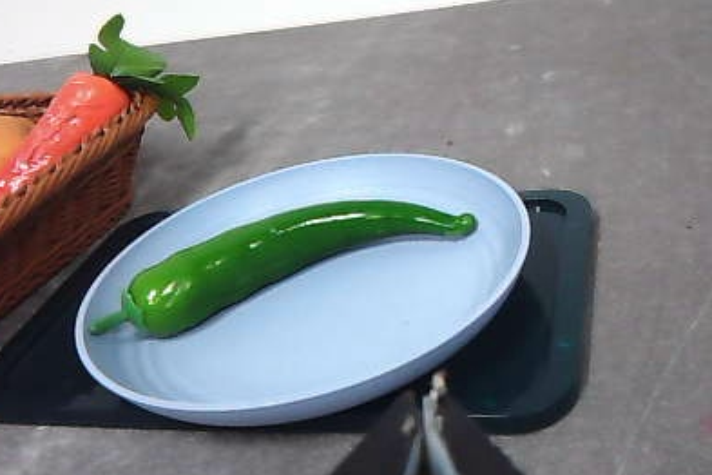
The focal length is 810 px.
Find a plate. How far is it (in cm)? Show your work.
Pixel: (359, 323)
Endpoints: (84, 365), (527, 217)
Size in the image = √((527 - 84)² + (365 - 217)²) = 467 px
True size ≈ 18.8 cm
Distance = focal length × true size / size in the image = 810 × 18.8 / 467 = 32.6 cm
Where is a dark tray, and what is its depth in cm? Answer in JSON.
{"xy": [520, 372], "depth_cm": 31.1}
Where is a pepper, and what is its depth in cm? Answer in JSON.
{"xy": [211, 276], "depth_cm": 36.2}
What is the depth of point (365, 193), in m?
0.419
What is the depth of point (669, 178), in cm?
41.4
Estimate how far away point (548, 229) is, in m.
0.392
